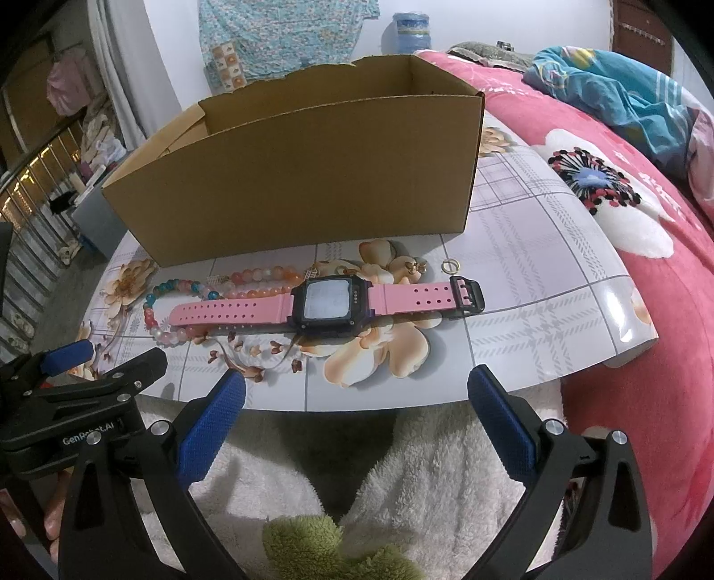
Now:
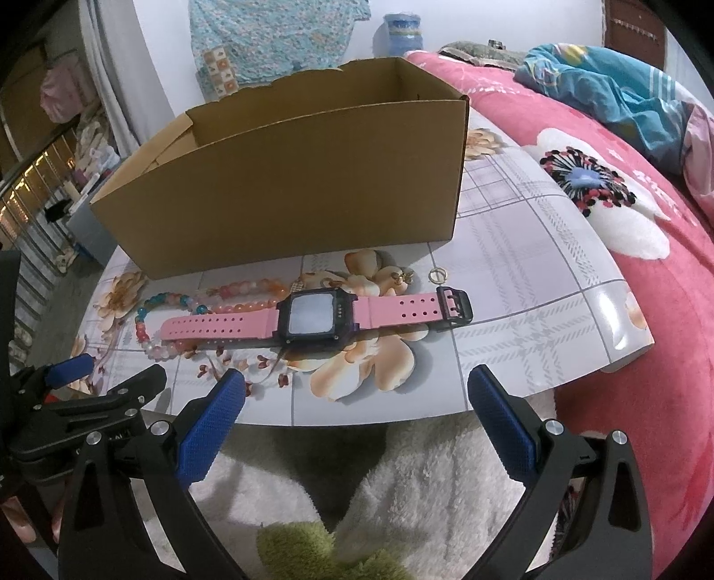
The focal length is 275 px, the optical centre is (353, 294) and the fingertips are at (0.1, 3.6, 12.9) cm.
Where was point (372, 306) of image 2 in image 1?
[387, 293]
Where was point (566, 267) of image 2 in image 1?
[573, 261]
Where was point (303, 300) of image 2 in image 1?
[318, 286]
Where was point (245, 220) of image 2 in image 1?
[260, 207]
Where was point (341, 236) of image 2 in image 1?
[353, 227]
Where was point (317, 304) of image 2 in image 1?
[333, 290]
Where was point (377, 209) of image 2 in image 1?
[392, 199]
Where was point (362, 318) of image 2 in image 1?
[377, 305]
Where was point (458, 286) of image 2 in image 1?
[470, 276]
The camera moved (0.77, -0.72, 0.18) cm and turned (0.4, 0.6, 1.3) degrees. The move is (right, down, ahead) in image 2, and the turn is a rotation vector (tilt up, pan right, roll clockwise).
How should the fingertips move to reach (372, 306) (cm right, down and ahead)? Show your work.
In image 1: (387, 293)
Lens distortion: small
Corrected for the turn = (387, 293) rotated by (-0.4, -0.6, -1.3) degrees = (384, 294)
Parallax in x = 384 − 372 = 12 px
Pixels from centre = 384 − 353 = 31 px
Depth = (focal length × move right − pixels from centre × move ahead) ÷ parallax = (275 × 0.77 − 31 × 0.18) ÷ 12 = (211.75 − 5.58) ÷ 12 = 206.17 ÷ 12 = 17.2 cm
Right of the camera = (x − centre x) × depth ÷ focal length = (372 − 353) × 17.2 ÷ 275 = 1.2 cm
Down from the camera = (y − centre y) × depth ÷ focal length = (306 − 294) × 17.2 ÷ 275 = 0.8 cm
From the fingertips = (right, down, depth) − fingertips = (1.2, 0.8, 17.2) − (0.1, 3.6, 12.9) = (1.1, -2.8, 4.3) cm
Would the fingertips close on that exact spot? no
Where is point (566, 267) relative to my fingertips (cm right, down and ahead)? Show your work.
In image 1: (573, 261)
Lens distortion: too large to triangulate
Depth ≈ 15.4 cm
Right of the camera ≈ 15.3 cm
Down from the camera ≈ -2.0 cm
From the fingertips = (right, down, depth) − fingertips = (15.3, -2.0, 15.4) − (0.1, 3.6, 12.9) = (15.2, -5.6, 2.5) cm
Would the fingertips close on that exact spot? no
